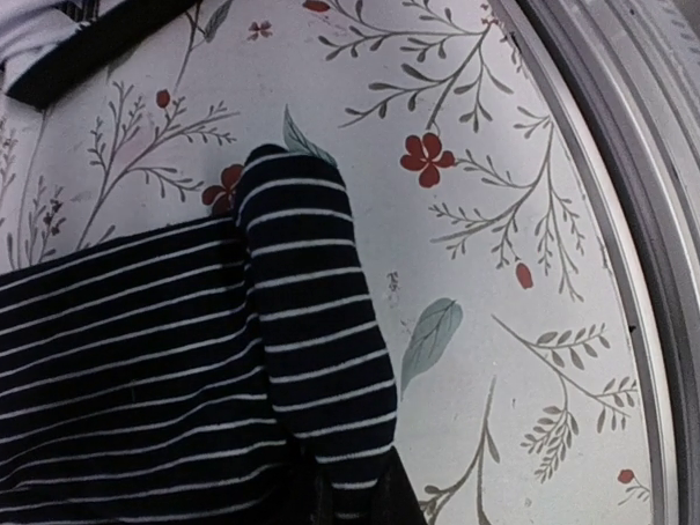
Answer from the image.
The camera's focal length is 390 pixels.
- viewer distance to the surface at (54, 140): 11.5 centimeters
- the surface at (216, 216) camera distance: 10.6 centimeters
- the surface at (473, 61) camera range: 13.4 centimeters
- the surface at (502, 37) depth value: 13.9 centimeters
